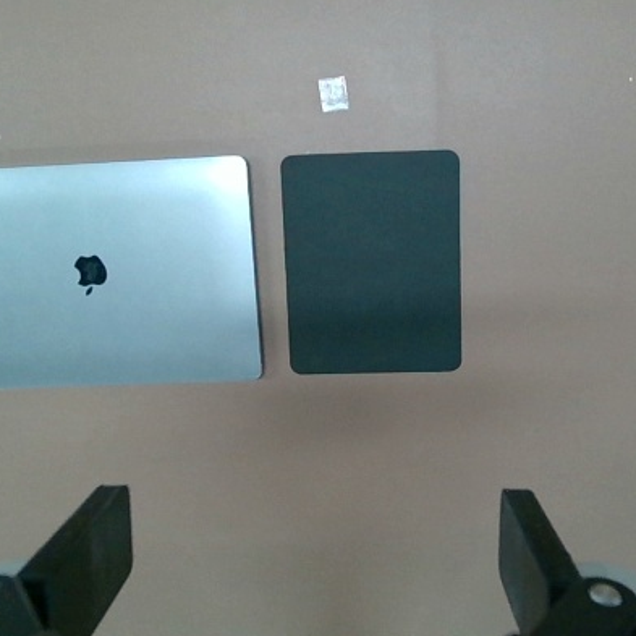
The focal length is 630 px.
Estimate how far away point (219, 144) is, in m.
0.571
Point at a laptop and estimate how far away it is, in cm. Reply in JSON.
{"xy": [86, 274], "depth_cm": 58.7}
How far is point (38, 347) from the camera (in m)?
0.601
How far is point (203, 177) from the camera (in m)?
0.568
